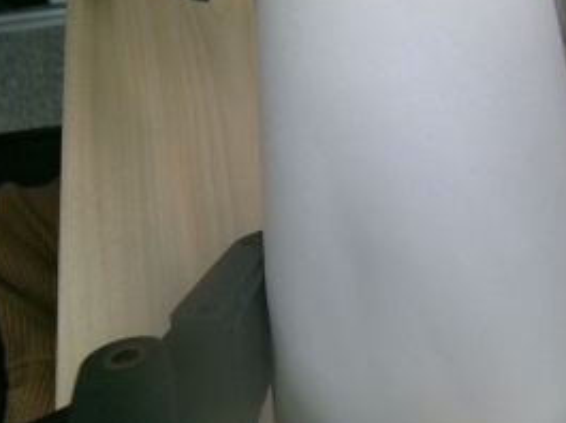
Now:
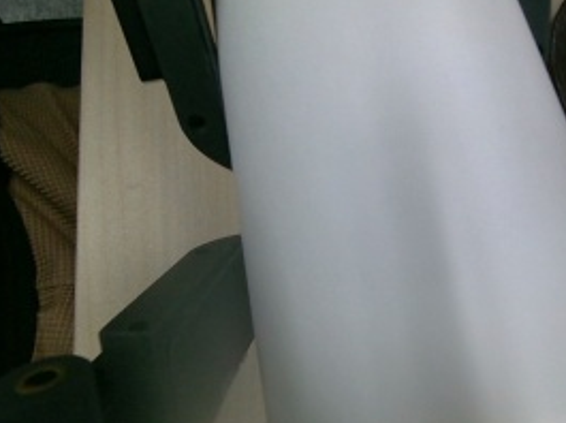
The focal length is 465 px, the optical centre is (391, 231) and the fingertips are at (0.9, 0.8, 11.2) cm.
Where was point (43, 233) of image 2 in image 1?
[12, 316]
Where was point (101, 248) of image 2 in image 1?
[83, 300]
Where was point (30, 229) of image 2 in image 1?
out of view
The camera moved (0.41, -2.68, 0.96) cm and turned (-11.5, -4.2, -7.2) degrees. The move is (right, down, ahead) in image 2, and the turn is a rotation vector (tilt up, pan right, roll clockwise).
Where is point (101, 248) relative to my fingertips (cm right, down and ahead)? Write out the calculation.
Same point in image 1: (83, 300)
Lens distortion: small
Corrected for the turn = (83, 300) rotated by (11.5, 4.2, 7.2) degrees = (130, 170)
Shift in y = 170 - 248 = -78 px
Pixels from centre = 170 - 231 = -61 px
Depth = (focal length * move down - pixels from centre * move ahead) / shift = (465 * (-2.68) - (-61) * 0.96) / (-78) = (-1246.2 - (-58.56)) / (-78) = -1187.64 / (-78) = 15.2 cm
Right of the camera = (x - centre x) * depth / focal length = (101 - 391) * 15.2 / 465 = -9.5 cm
Down from the camera = (y - centre y) * depth / focal length = (248 - 231) * 15.2 / 465 = 0.6 cm
From the fingertips = (right, down, depth) - fingertips = (-9.5, 0.6, 15.2) - (0.9, 0.8, 11.2) = (-10.4, -0.2, 4.0) cm
Between the fingers? no
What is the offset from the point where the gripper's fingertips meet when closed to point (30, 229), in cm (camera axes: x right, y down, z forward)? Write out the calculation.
Same point in image 1: out of view, so can't triangulate
Estimated depth ≈ 23.2 cm
Right of the camera ≈ -18.2 cm
Down from the camera ≈ -0.1 cm
From the fingertips = (right, down, depth) - fingertips = (-18.2, -0.1, 23.2) - (0.9, 0.8, 11.2) = (-19.1, -0.9, 12.0) cm
Between the fingers? no
